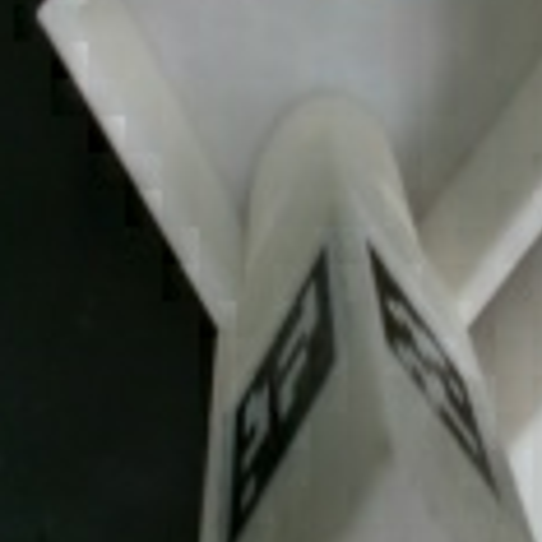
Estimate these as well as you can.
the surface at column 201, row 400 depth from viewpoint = 16.5cm
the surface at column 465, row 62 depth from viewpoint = 14.7cm
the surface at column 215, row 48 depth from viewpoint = 14.6cm
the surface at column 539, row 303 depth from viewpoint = 14.9cm
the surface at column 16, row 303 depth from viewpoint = 16.0cm
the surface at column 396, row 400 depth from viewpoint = 7.8cm
